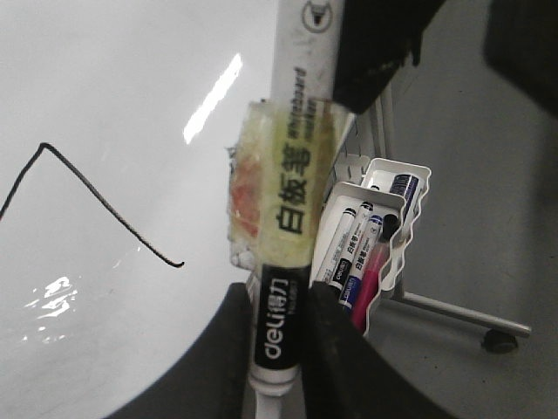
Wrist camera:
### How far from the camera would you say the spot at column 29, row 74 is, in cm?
23.4 centimeters

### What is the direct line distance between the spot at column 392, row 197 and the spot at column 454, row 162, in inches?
40.2 inches

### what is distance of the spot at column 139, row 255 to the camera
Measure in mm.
242 millimeters

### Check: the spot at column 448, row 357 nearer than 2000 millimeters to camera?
yes

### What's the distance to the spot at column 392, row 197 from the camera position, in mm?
499 millimeters

